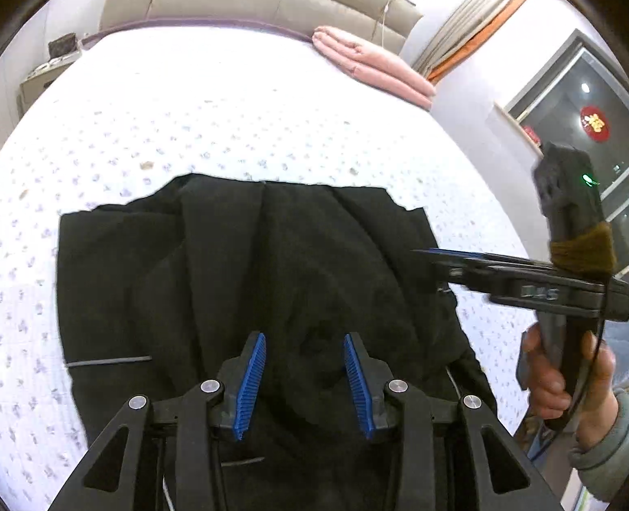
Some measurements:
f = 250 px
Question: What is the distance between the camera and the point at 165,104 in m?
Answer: 0.355

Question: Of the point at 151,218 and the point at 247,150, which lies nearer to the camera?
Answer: point at 151,218

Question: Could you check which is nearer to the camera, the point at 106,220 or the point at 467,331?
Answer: point at 106,220

